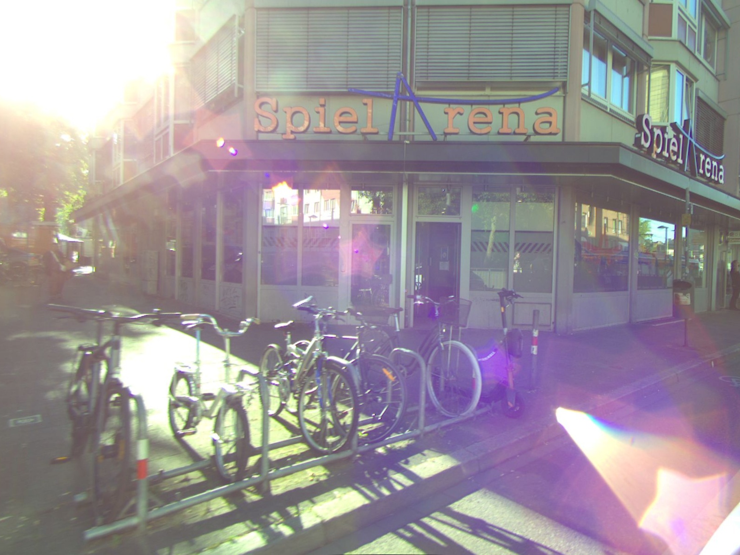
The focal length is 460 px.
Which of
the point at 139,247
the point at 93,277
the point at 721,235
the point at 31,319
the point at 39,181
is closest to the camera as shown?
the point at 31,319

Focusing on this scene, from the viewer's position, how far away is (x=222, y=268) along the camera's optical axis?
1143cm

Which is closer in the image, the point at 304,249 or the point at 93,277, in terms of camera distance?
the point at 304,249

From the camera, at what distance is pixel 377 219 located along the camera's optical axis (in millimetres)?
9751

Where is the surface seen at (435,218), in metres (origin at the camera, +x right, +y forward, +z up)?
(1.39, 9.62, 1.21)

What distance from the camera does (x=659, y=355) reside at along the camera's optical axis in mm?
7166

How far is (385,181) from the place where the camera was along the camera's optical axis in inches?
379

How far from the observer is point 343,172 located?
905cm

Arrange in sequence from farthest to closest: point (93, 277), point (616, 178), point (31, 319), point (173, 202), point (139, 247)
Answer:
point (93, 277) → point (139, 247) → point (173, 202) → point (31, 319) → point (616, 178)

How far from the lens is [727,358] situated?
7797 millimetres

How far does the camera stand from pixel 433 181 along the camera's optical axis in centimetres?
956

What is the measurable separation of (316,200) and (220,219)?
2.92 m

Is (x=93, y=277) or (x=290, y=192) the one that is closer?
(x=290, y=192)

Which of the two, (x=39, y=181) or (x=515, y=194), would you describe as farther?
(x=39, y=181)

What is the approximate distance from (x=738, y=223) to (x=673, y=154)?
10.0m

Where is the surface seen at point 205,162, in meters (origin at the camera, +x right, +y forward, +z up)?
(-3.29, 9.32, 2.23)

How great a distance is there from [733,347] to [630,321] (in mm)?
2766

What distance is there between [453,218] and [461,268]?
1019 millimetres

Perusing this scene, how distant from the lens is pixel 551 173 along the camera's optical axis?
337 inches

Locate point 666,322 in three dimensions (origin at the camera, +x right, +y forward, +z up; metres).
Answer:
(7.52, 11.34, -1.10)

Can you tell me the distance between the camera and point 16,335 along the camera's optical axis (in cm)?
790

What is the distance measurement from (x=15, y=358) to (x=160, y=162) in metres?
6.09

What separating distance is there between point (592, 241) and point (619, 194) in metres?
1.51
